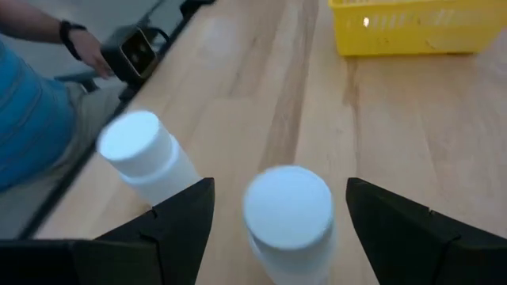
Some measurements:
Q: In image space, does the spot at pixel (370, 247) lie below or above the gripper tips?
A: Below
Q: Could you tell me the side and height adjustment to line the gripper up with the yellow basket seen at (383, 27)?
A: Right: 104 millimeters, then up: 73 millimeters
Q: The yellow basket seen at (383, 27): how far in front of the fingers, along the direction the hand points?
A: Roughly 156 millimeters
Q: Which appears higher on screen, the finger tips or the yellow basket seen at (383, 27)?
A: The yellow basket seen at (383, 27)
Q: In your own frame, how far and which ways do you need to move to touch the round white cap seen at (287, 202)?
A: Right: 3 millimeters, then down: 2 millimeters, then back: 9 millimeters
